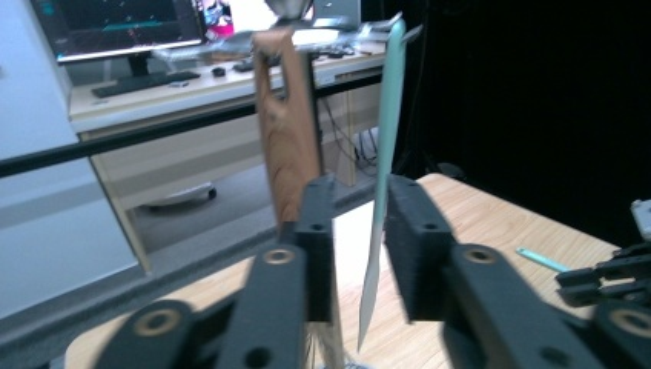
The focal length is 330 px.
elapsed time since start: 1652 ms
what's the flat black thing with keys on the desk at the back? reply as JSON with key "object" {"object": "keyboard"}
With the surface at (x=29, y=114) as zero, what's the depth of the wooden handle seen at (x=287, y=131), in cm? -91.0
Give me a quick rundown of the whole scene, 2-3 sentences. A dark gripper is in the foreground with a slim pale green item between its jaws, above a light wood table. A brown wood-look piece with a slot in it stands close by, and part of another dark mechanism shows at the right edge. Behind are a desk with a monitor and keyboard, a white panel on the left and a black backdrop on the right.
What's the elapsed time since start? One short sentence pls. The elapsed time since start is 1652 ms.
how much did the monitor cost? Can't tell from the photo.
